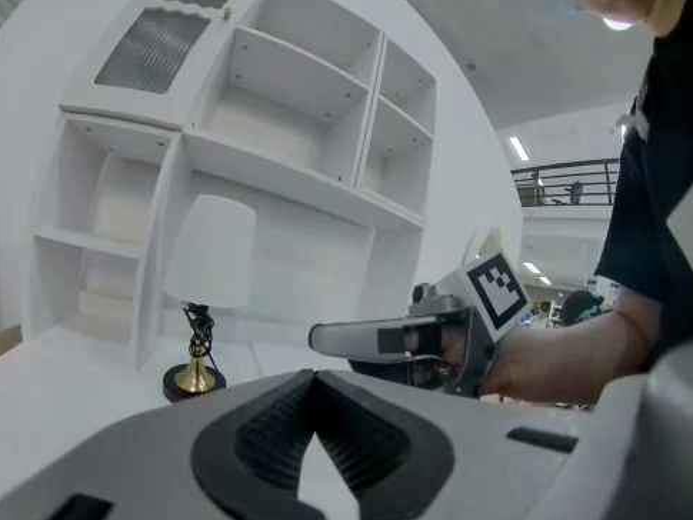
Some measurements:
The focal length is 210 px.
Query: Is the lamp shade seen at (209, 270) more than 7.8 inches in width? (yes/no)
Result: no
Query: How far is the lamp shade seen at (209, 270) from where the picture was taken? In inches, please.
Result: 12 inches
